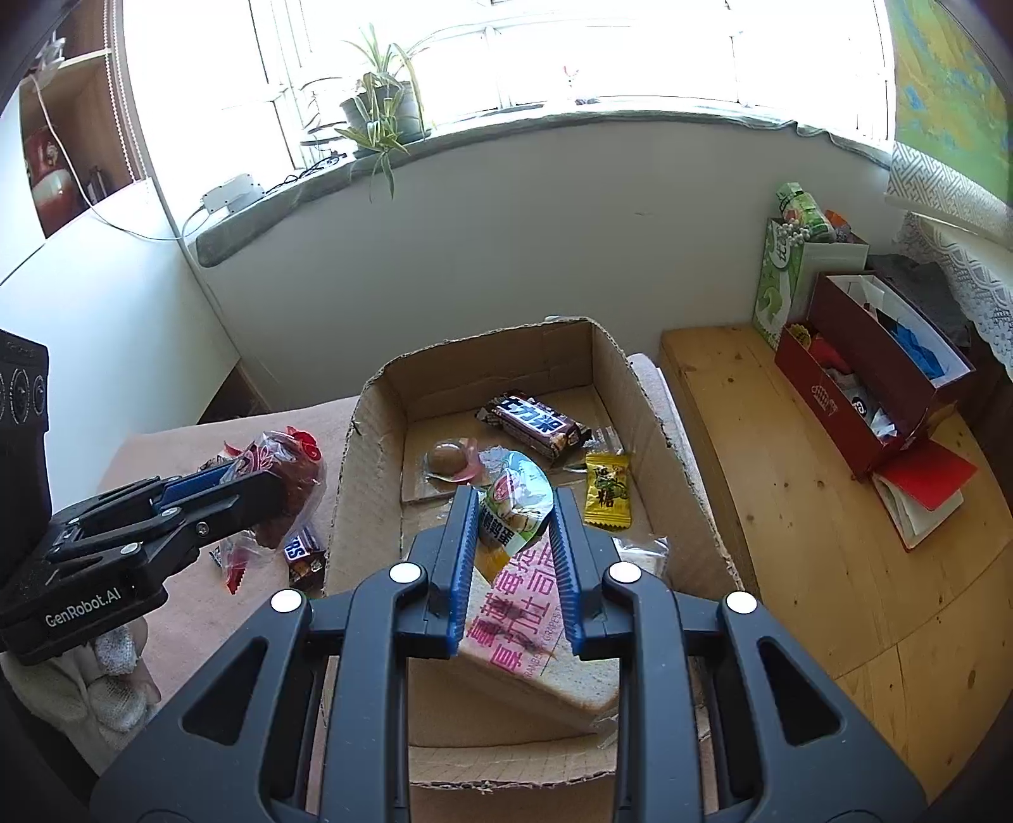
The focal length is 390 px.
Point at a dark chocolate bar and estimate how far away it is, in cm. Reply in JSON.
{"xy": [536, 424], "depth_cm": 25.2}
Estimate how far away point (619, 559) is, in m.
0.085
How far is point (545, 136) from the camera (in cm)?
50.1
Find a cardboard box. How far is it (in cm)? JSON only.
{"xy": [789, 273], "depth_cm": 53.3}
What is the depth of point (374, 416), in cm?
26.1
